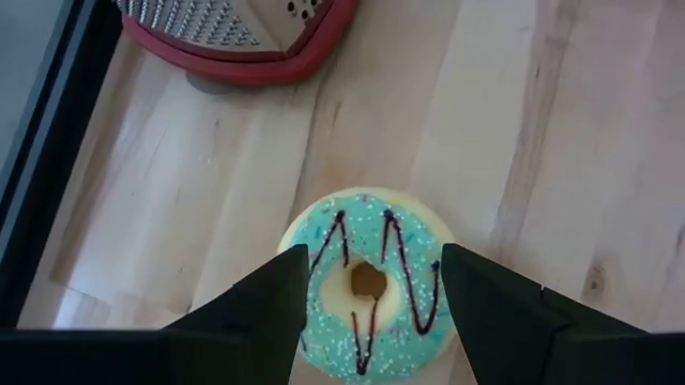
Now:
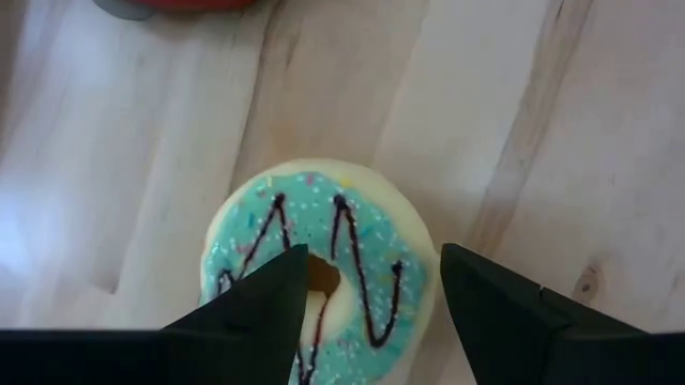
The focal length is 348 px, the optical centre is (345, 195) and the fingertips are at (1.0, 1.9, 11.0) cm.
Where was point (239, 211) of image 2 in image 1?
[308, 225]
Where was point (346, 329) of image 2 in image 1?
[396, 320]
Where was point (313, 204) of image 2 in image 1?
[367, 218]
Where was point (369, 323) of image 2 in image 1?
[415, 313]
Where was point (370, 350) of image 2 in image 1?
[417, 337]
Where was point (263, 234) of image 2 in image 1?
[327, 243]
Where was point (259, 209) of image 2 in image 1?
[324, 223]
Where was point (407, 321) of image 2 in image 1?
[446, 311]
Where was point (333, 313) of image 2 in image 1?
[384, 307]
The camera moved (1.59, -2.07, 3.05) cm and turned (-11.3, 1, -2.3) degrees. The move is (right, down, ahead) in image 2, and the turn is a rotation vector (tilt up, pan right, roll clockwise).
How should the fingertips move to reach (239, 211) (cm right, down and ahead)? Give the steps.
Match in image 1: (308, 225)
Lens distortion: small
Without the rotation = (308, 225) rotated by (11.3, -1, 2.3) degrees = (302, 154)
Disparity in x = 302 - 239 = 63 px
Pixels from centre = 302 - 345 = -43 px
Depth = (focal length * move right - pixels from centre * move ahead) / disparity = (348 * 1.59 - (-43) * 3.05) / 63 = (553.32 - (-131.15)) / 63 = 684.47 / 63 = 10.9 cm
Right of the camera = (x - centre x) * depth / focal length = (239 - 345) * 10.9 / 348 = -3.3 cm
Down from the camera = (y - centre y) * depth / focal length = (211 - 195) * 10.9 / 348 = 0.5 cm
From the fingertips = (right, down, depth) - fingertips = (-3.3, 0.5, 10.9) - (1.0, 1.9, 11.0) = (-4.3, -1.4, -0.1) cm
Would the fingertips close on that exact spot? maybe
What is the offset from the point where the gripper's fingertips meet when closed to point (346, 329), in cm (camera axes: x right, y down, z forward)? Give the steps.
Match in image 1: (396, 320)
Lens distortion: small
Without the rotation = (396, 320) rotated by (11.3, -1, 2.3) degrees = (384, 248)
Disparity in y = 248 - 329 = -81 px
Pixels from centre = 248 - 195 = 53 px
Depth = (focal length * move down - pixels from centre * move ahead) / disparity = (348 * (-2.07) - 53 * 3.05) / (-81) = (-720.36 - 161.65) / (-81) = -882.01 / (-81) = 10.9 cm
Right of the camera = (x - centre x) * depth / focal length = (346 - 345) * 10.9 / 348 = 0.0 cm
Down from the camera = (y - centre y) * depth / focal length = (329 - 195) * 10.9 / 348 = 4.2 cm
From the fingertips = (right, down, depth) - fingertips = (0.0, 4.2, 10.9) - (1.0, 1.9, 11.0) = (-1.0, 2.3, -0.1) cm
Would the fingertips close on that exact spot? no
